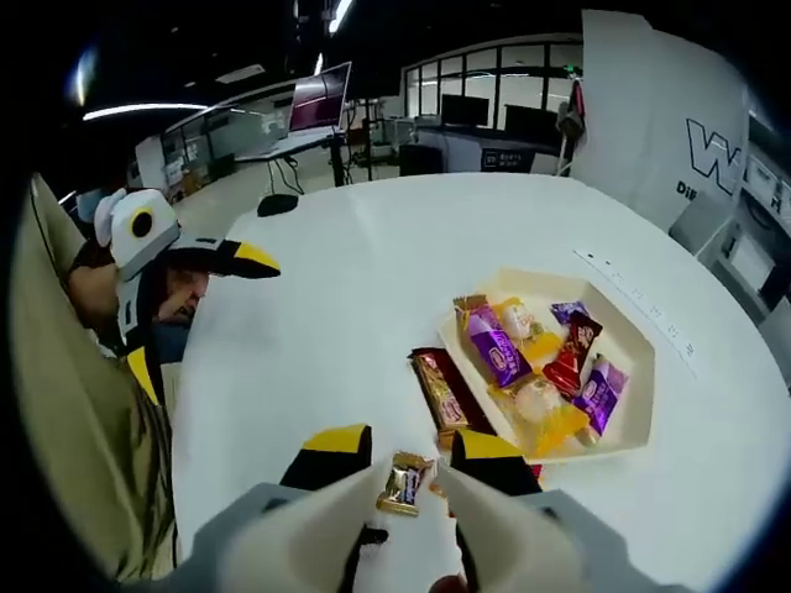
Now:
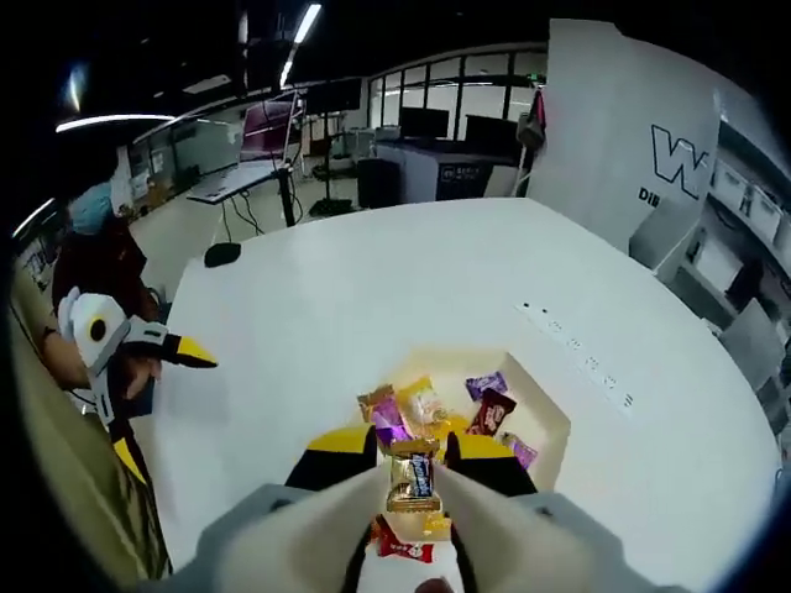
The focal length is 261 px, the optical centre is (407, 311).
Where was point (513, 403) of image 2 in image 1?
[599, 327]
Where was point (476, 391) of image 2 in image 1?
[562, 314]
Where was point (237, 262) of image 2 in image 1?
[293, 212]
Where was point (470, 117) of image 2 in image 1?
[509, 107]
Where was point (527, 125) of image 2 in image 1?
[567, 114]
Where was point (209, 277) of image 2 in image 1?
[262, 225]
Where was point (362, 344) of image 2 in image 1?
[440, 271]
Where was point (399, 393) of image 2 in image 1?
[493, 306]
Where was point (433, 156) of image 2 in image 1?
[476, 141]
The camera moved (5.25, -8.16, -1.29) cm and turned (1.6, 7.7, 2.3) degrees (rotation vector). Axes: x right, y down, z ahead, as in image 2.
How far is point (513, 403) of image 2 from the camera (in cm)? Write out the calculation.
In image 1: (599, 327)
Lens distortion: too large to triangulate
Depth ≈ 24.5 cm
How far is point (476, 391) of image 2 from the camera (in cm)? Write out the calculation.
In image 1: (562, 314)
Lens distortion: too large to triangulate
Depth ≈ 26.7 cm
